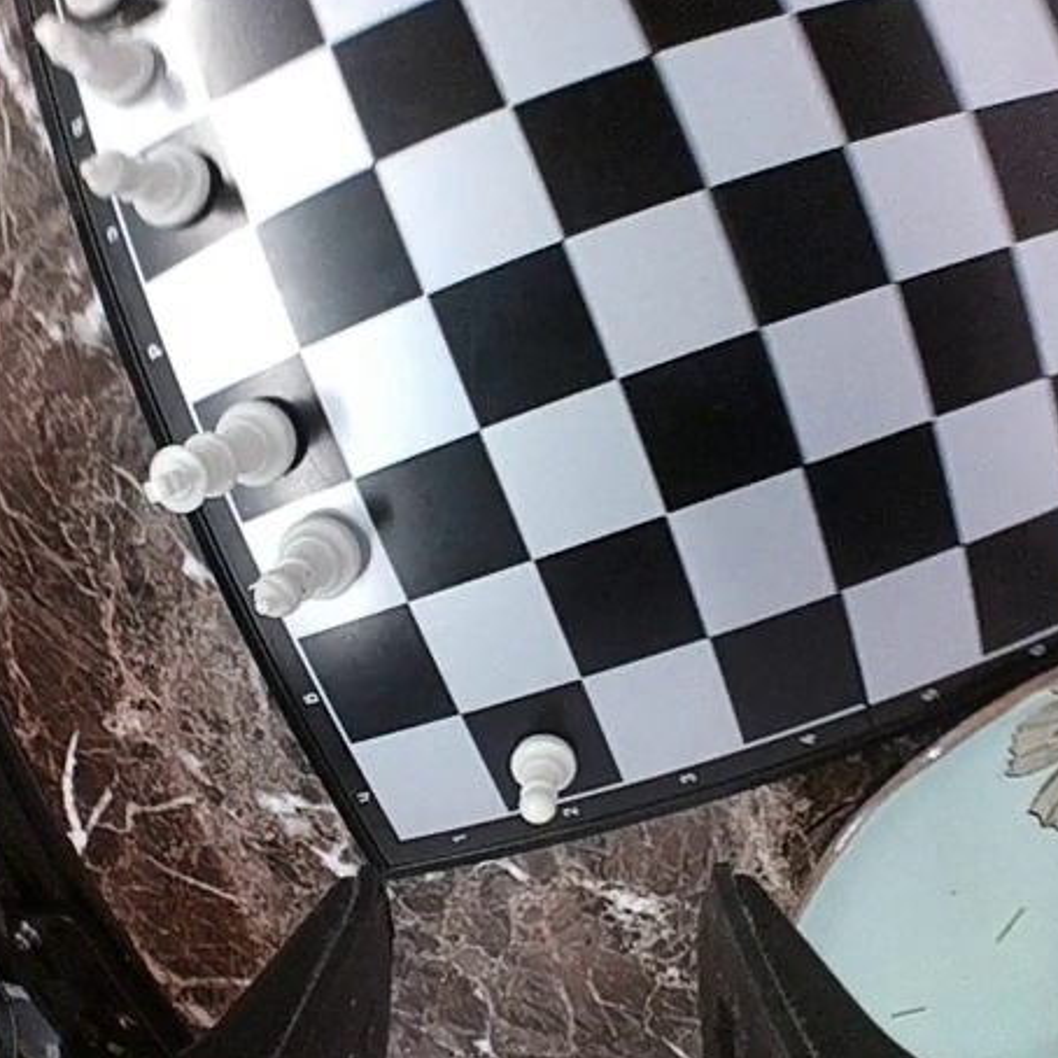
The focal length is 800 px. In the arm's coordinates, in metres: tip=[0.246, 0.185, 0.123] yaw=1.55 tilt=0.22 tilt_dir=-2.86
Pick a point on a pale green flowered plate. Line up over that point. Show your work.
Pale green flowered plate: pixel (1047, 882)
Going straight down, the gripper lands at: (573, 641)
Error right in the image: about 0.155 m
Error up in the image: about -0.093 m
Image right, in the arm's axes = (cos(yaw), sin(yaw)) = (cos(1.55), sin(1.55)) = (0.021, 1.000)
Image up, in the arm's axes = (-sin(yaw), cos(yaw)) = (-1.000, 0.021)
Move = error right * image right + error up * image up = 0.155 * (0.021, 1.000) + (-0.093) * (-1.000, 0.021) = (0.096, 0.153) m
New position = tip + move = (0.246, 0.185) + (0.096, 0.153) = (0.342, 0.338) m
Length of the move = sqrt(0.096^2 + 0.153^2) = 0.181 m
Lined up before moving (within 0.02 m)? 0.181 >= 0.02, so no
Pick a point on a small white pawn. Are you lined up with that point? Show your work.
Small white pawn: pixel (168, 182)
Going straight down, the gripper lands at: (573, 641)
Error right in the image: about -0.087 m
Error up in the image: about 0.106 m
Image right, in the arm's axes = (cos(yaw), sin(yaw)) = (cos(1.55), sin(1.55)) = (0.021, 1.000)
Image up, in the arm's axes = (-sin(yaw), cos(yaw)) = (-1.000, 0.021)
Move = error right * image right + error up * image up = -0.087 * (0.021, 1.000) + 0.106 * (-1.000, 0.021) = (-0.108, -0.085) m
New position = tip + move = (0.246, 0.185) + (-0.108, -0.085) = (0.138, 0.100) m
Length of the move = sqrt((-0.108)^2 + (-0.085)^2) = 0.137 m
Lined up (within 0.02 m)? 0.137 >= 0.02, so no
